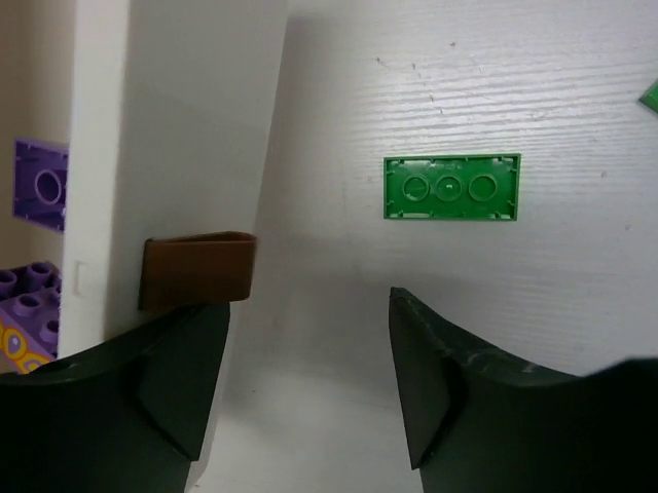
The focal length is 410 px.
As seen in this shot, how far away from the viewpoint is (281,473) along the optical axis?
27.4 cm

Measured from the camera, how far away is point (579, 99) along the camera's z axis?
18.4 centimetres

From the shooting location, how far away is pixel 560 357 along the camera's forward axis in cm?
20.5

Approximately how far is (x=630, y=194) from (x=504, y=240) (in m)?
0.058

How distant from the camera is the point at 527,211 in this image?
0.199 metres

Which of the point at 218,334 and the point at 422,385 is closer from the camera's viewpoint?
the point at 422,385

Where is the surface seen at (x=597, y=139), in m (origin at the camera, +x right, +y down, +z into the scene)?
(0.128, -0.052, 0.185)

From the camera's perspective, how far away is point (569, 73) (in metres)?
0.184

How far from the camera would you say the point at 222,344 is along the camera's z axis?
0.142 meters

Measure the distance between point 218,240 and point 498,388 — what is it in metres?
0.074

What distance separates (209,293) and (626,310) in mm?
198

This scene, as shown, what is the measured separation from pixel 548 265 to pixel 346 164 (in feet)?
0.380

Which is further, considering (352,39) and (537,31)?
(352,39)

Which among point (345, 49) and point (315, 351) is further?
point (315, 351)

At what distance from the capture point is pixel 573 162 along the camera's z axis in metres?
0.189

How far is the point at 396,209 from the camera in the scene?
214mm

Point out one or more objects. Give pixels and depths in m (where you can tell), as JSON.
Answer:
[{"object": "green brick", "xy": [450, 188], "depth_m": 0.201}, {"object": "low tray", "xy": [195, 113]}]

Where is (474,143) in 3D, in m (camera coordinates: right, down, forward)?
(0.077, -0.054, 0.201)
